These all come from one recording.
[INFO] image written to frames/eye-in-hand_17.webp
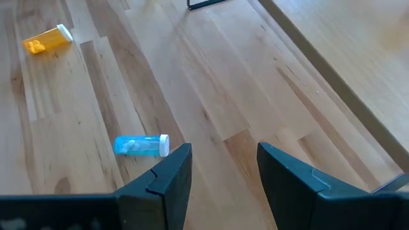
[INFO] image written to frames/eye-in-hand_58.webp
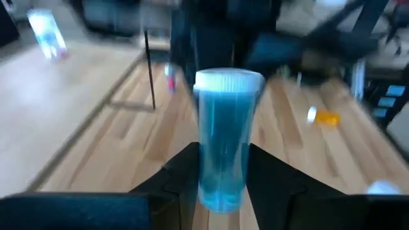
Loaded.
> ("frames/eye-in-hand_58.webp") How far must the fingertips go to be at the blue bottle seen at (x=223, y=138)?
0.023 meters
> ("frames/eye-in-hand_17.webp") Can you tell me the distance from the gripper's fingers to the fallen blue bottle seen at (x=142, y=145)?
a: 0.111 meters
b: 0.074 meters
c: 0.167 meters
c
